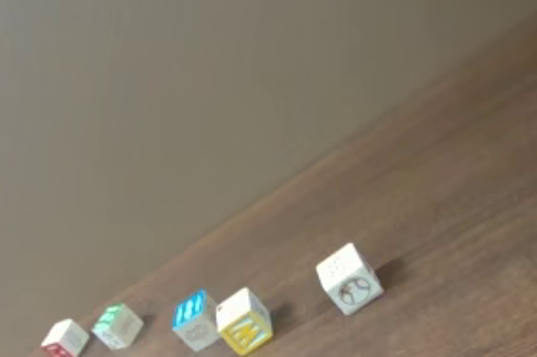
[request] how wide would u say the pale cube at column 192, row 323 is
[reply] 0.041 m
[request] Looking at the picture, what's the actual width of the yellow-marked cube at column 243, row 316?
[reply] 0.036 m
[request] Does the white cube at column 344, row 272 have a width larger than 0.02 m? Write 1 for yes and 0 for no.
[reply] 1
